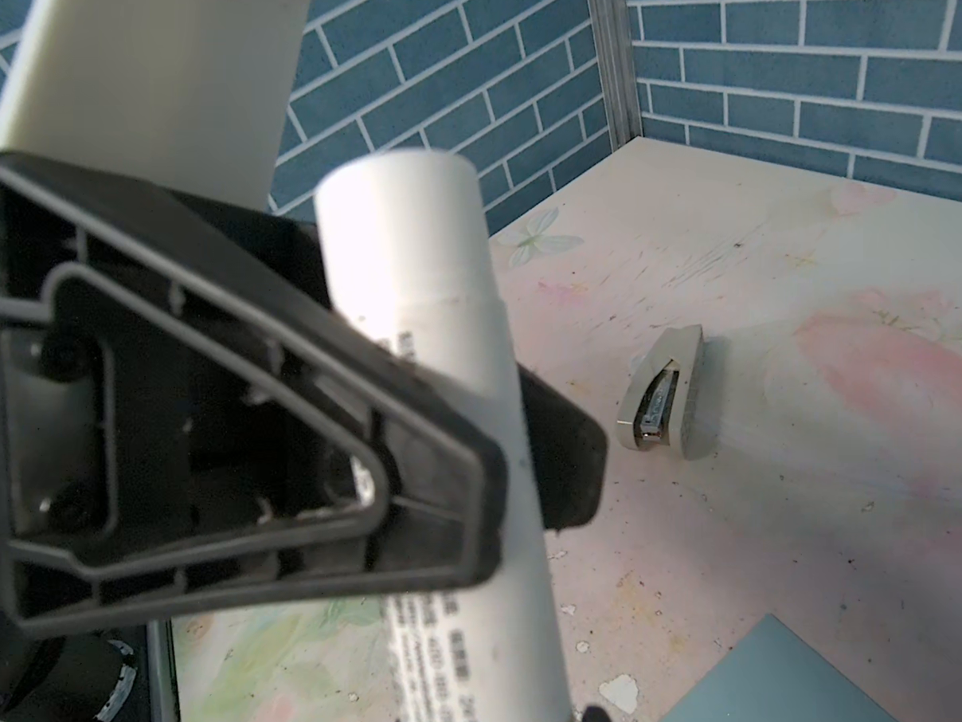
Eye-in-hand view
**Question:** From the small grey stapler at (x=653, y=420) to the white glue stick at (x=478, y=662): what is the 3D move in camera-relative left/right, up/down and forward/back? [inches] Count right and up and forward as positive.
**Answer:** -4.5, -1.2, -12.4

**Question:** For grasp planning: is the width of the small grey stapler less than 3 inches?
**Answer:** Yes.

